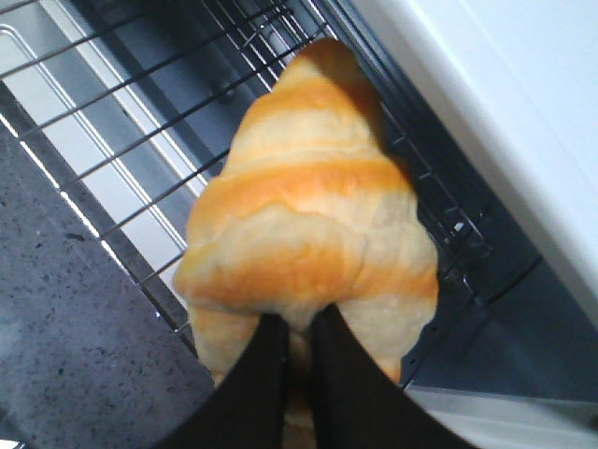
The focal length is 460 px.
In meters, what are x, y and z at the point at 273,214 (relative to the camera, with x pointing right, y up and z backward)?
(-0.007, 0.000, -0.107)

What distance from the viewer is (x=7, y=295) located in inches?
8.40

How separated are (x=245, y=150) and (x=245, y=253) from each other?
0.106ft

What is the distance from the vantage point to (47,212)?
0.23 meters

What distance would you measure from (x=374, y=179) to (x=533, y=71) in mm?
42

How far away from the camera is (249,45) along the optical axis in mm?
277

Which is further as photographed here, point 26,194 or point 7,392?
point 26,194

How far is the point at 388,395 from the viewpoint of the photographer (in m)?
0.07

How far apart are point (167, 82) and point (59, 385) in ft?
0.51

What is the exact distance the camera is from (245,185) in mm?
115

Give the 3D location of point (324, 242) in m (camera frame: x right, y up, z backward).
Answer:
(0.005, -0.006, -0.104)

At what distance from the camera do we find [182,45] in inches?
10.03

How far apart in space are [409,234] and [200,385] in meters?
0.17

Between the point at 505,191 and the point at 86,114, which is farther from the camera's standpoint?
the point at 86,114

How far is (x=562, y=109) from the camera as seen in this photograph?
0.10 meters

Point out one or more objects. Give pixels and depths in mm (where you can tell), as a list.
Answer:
- rack [141, 140]
- bread [308, 225]: 105 mm

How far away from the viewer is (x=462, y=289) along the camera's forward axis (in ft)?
0.86

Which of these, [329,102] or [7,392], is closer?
[329,102]
